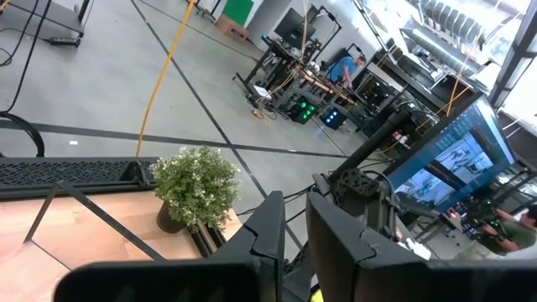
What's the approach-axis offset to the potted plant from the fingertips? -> The gripper's remaining advance to be level with the potted plant is 363 millimeters.
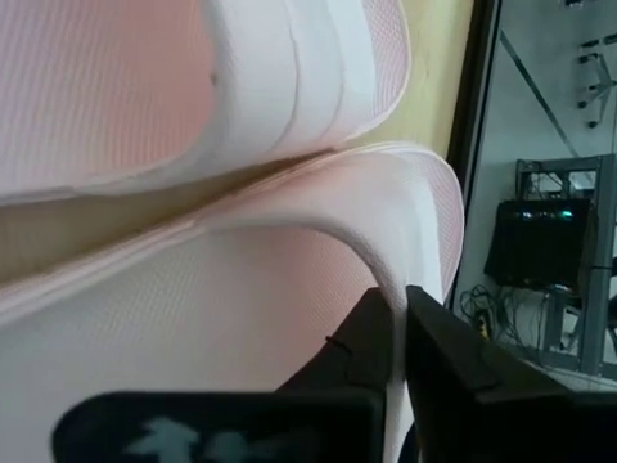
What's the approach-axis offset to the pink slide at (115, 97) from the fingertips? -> The gripper's remaining advance to be level with the pink slide at (115, 97) is 6 millimeters.
